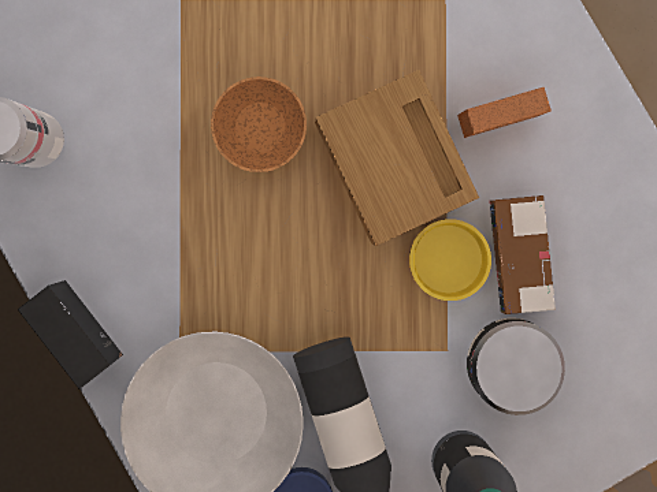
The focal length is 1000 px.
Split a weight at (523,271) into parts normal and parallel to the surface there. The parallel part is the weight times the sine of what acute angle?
Approx. 0°.
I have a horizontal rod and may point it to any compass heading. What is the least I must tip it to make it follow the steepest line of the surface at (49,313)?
Approx. 0°.
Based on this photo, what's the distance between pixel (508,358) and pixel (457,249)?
Approx. 11.0 centimeters.
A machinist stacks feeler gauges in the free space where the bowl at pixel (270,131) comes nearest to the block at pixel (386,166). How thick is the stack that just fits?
Approx. 0.8 centimeters.
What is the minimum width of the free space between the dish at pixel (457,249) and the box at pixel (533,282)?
Approx. 0.7 centimeters.
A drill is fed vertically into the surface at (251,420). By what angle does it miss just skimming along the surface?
Approx. 90°.
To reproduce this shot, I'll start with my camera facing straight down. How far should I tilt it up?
Approx. 3°.
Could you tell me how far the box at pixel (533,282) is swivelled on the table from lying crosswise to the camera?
Approx. 85°.
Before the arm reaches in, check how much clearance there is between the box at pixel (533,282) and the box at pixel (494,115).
Approx. 6.3 centimeters.
